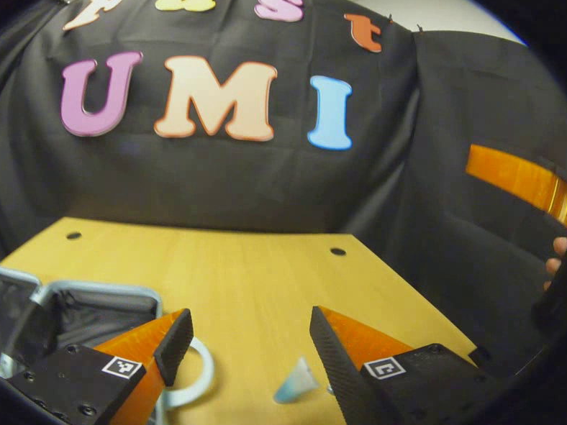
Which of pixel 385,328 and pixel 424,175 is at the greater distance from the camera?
pixel 424,175

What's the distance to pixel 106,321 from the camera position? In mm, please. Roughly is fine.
237 mm

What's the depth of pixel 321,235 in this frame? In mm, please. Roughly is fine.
783 mm

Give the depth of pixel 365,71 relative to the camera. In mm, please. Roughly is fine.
667 mm

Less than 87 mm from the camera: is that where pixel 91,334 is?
no

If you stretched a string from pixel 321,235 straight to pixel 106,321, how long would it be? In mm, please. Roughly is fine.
682 mm

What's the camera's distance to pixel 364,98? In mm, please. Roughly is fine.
703 mm

